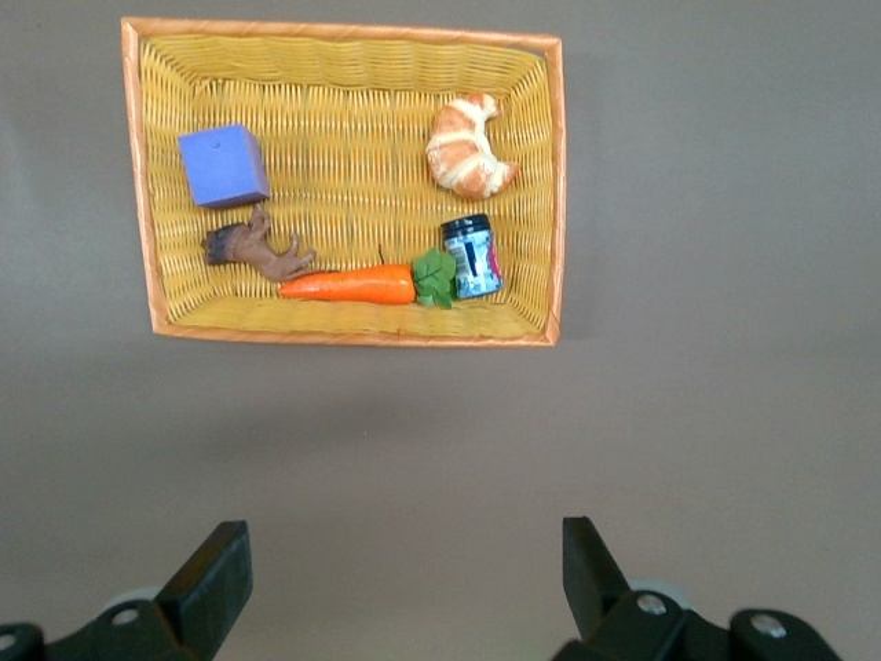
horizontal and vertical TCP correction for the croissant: right: 3.3 centimetres, up: 17.9 centimetres
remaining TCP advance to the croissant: 36.9 centimetres
